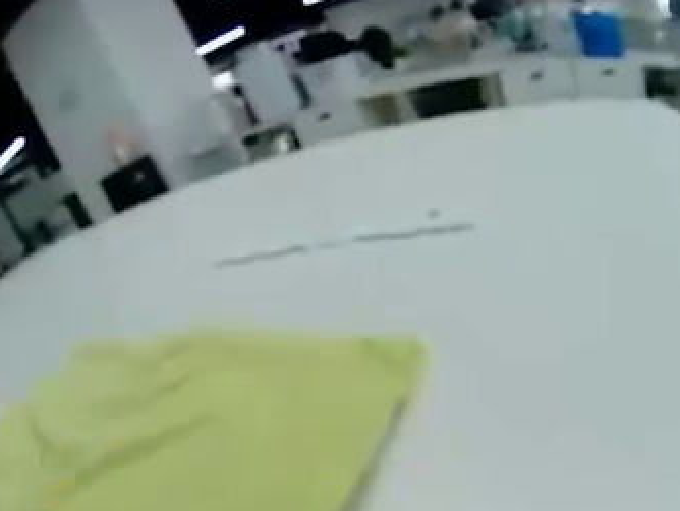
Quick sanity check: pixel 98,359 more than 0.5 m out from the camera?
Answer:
no
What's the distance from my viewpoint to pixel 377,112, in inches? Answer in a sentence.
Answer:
Looking through the camera, pixel 377,112 is about 100.0 in away.
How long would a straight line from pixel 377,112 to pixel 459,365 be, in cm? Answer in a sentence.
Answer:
A straight line from pixel 377,112 to pixel 459,365 would be 250.3 cm long.
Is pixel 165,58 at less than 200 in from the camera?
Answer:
yes
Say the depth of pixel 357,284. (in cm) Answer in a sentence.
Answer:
The distance from the camera to pixel 357,284 is 34.9 cm.
